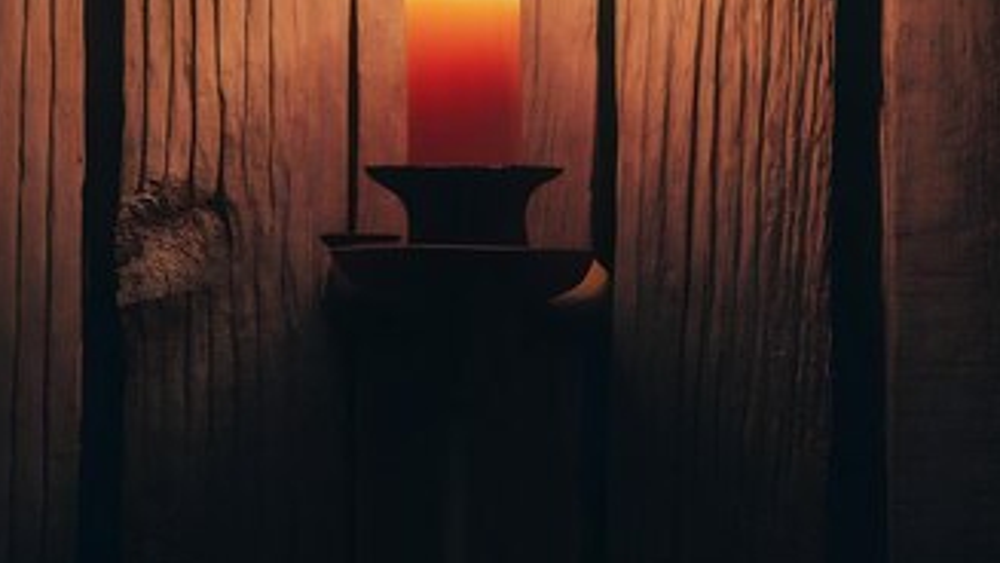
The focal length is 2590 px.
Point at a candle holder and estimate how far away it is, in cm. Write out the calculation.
Position in the image: (463, 243)
Endpoints: (325, 237), (600, 264)
Span in the image = √((600 − 325)² + (264 − 237)²) = 276 px
Real span ≈ 5.7 cm
Distance = focal length × real span / span in the image = 2590 × 5.7 / 276 = 53.5 cm
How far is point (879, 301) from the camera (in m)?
0.575
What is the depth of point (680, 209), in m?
0.575
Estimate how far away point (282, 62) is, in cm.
58.4
